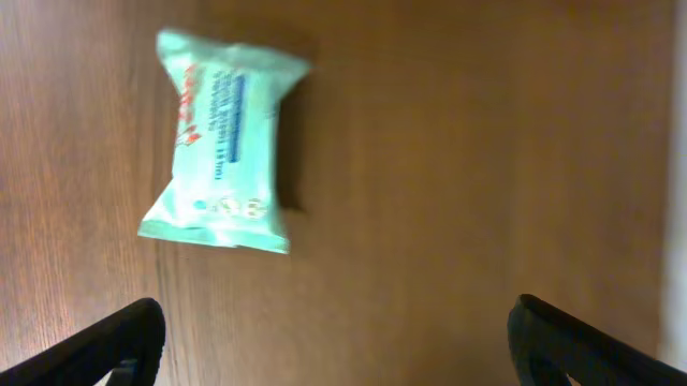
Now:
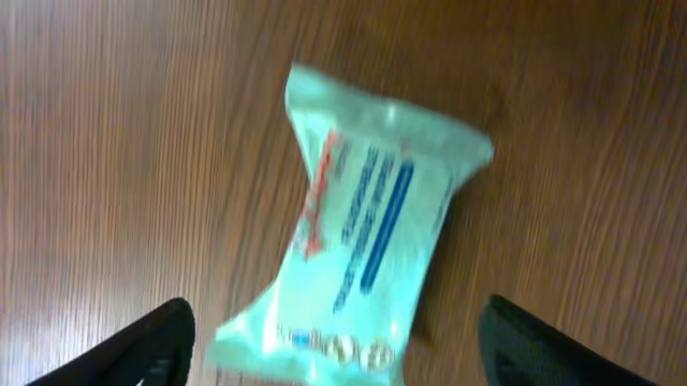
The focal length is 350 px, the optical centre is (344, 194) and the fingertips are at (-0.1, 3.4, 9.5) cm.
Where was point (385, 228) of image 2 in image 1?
[238, 117]
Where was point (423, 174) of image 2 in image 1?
[256, 81]
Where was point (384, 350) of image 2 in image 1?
[259, 200]
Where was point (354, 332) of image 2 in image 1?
[234, 190]
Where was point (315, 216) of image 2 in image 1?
[188, 117]
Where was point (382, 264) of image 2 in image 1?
[240, 140]
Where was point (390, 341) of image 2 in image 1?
[259, 193]
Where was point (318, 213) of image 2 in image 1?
[190, 115]
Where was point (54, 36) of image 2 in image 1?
out of view
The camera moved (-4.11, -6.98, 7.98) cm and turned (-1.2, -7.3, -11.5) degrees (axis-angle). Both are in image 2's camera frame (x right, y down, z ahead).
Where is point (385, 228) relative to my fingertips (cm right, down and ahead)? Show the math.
Match in image 1: (238, 117)
Lens distortion: small
Without the rotation = (238, 117) rotated by (1.2, 7.3, 11.5) degrees = (302, 97)
Parallax in y = 97 − 228 = -131 px
Pixels from centre = 97 − 194 = -97 px
Depth = (focal length × move down − pixels from centre × move ahead) / parallax = (350 × (-6.98) − (-97) × 7.98) / (-131) = (-2443 − (-774.06)) / (-131) = -1668.94 / (-131) = 12.7 cm
Right of the camera = (x − centre x) × depth / focal length = (385 − 344) × 12.7 / 350 = 1.5 cm
Down from the camera = (y − centre y) × depth / focal length = (228 − 194) × 12.7 / 350 = 1.2 cm
Offset = (right, down, depth) − fingertips = (1.5, 1.2, 12.7) − (-0.1, 3.4, 9.5) = (1.6, -2.2, 3.2) cm
Between the fingers? no
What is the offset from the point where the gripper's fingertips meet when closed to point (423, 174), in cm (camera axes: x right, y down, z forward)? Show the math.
Match in image 1: (256, 81)
Lens distortion: small
Without the rotation = (256, 81) rotated by (1.2, 7.3, 11.5) degrees = (326, 64)
Parallax in y = 64 − 174 = -110 px
Pixels from centre = 64 − 194 = -130 px
Depth = (focal length × move down − pixels from centre × move ahead) / parallax = (350 × (-6.98) − (-130) × 7.98) / (-110) = (-2443 − (-1037.4)) / (-110) = -1405.6 / (-110) = 12.8 cm
Right of the camera = (x − centre x) × depth / focal length = (423 − 344) × 12.8 / 350 = 2.9 cm
Down from the camera = (y − centre y) × depth / focal length = (174 − 194) × 12.8 / 350 = -0.7 cm
Offset = (right, down, depth) − fingertips = (2.9, -0.7, 12.8) − (-0.1, 3.4, 9.5) = (3.0, -4.1, 3.3) cm
Between the fingers? no
